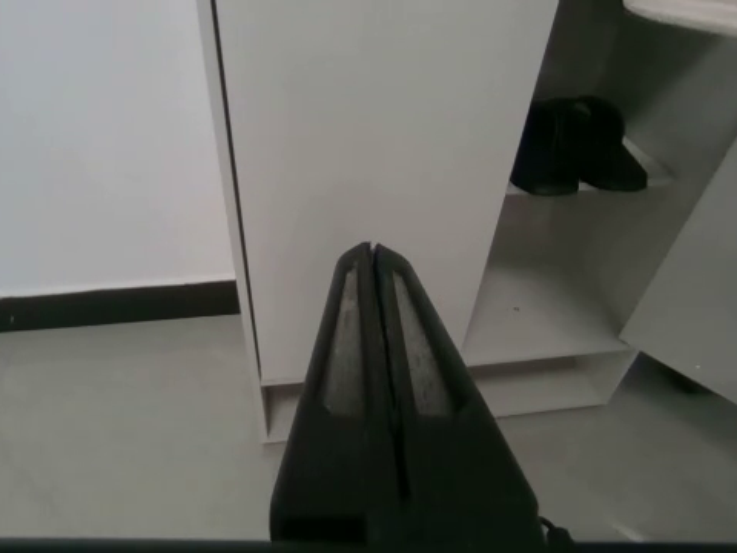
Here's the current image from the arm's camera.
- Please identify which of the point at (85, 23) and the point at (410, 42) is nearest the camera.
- The point at (410, 42).
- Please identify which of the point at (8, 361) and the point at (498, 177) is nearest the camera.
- The point at (498, 177).
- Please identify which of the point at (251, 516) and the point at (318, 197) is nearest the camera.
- The point at (318, 197).
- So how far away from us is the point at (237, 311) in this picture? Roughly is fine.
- 807 millimetres.
